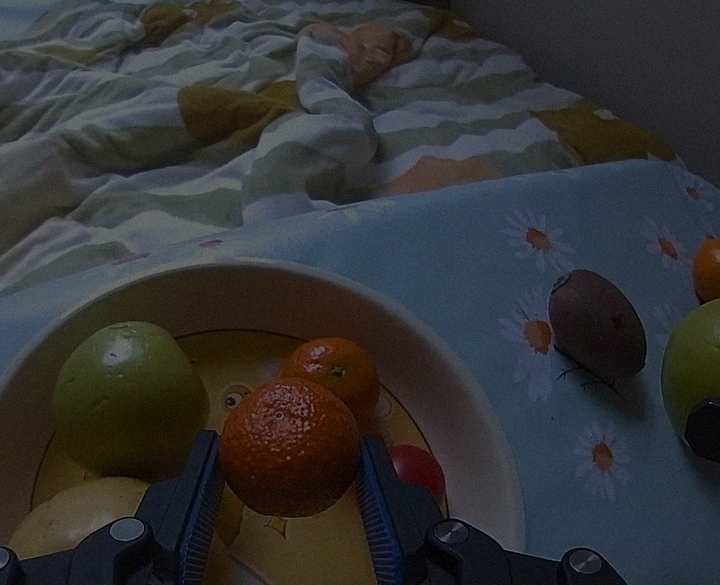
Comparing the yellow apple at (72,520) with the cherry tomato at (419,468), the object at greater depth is the cherry tomato.
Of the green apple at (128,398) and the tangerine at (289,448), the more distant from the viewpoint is the green apple.
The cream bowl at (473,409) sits 163 millimeters from the camera.
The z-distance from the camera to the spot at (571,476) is 189 millimeters.
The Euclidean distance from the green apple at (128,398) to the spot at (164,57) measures 826 millimeters.
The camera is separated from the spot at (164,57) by 728 millimeters.
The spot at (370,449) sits 109 millimeters from the camera.
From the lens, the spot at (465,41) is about 915 millimeters away.
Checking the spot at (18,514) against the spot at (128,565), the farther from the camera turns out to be the spot at (18,514).
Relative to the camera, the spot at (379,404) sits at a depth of 184 millimeters.
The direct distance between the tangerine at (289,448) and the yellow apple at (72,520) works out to 59 millimeters.
